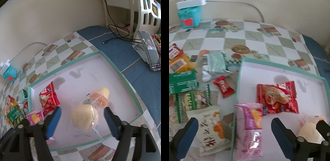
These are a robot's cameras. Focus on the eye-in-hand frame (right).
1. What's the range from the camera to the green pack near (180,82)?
16.0 centimeters.
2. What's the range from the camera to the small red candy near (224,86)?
19.8 centimeters.
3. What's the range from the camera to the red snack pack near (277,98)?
18.4 centimeters.
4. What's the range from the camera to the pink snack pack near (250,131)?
13.6 centimeters.
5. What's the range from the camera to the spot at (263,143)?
16.9 centimeters.
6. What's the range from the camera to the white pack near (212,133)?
14.2 centimeters.
